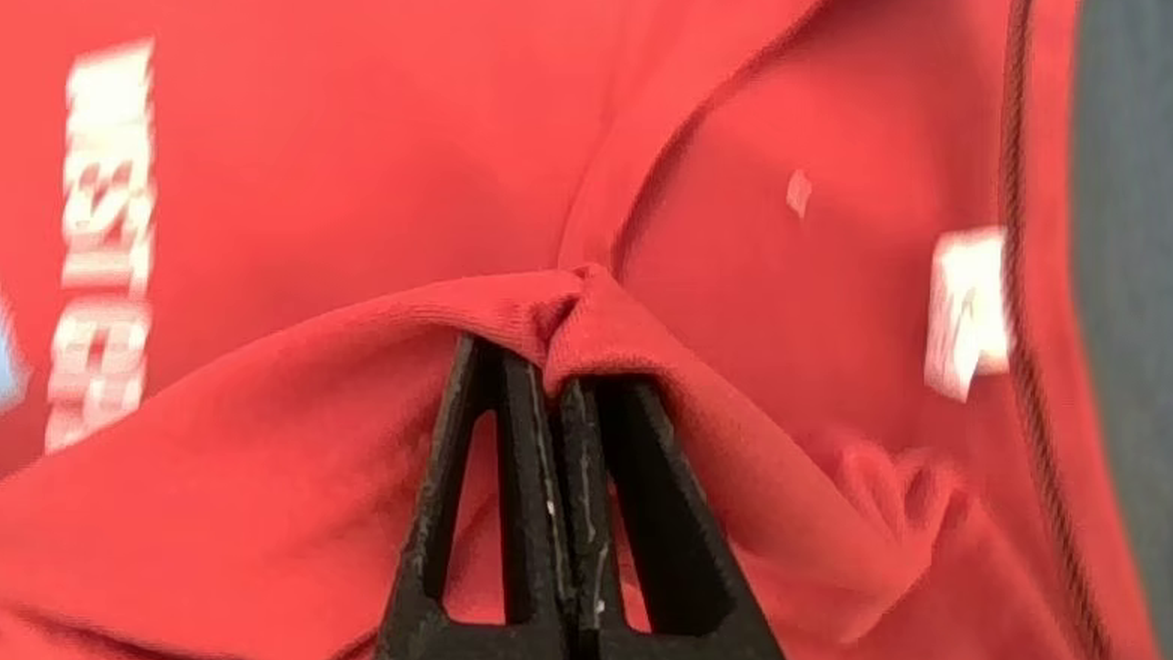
Guess the length of the white care label at (966, 351).
A. 4.7 cm B. 3.3 cm
Answer:
B
Pick the nearer of the white care label at (966, 351) and the garment at (80, 131).
A. the garment B. the white care label
Answer:
B
What's the 3D distance the white care label at (966, 351) to the garment at (80, 131)?
A. 33.1 cm B. 21.8 cm C. 14.4 cm
Answer:
B
